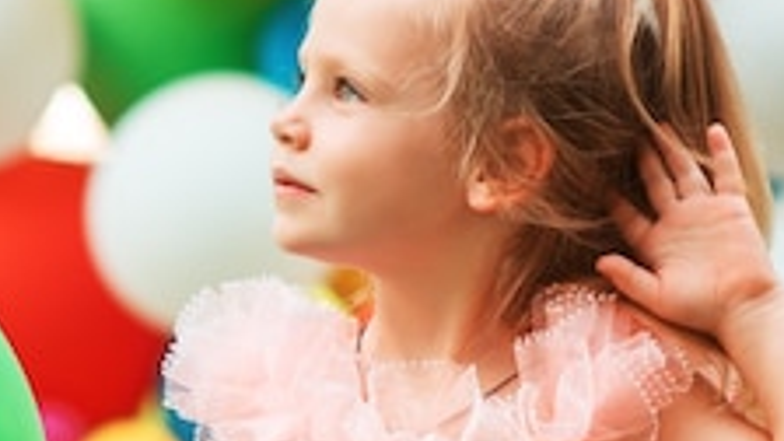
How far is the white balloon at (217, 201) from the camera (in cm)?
325.6
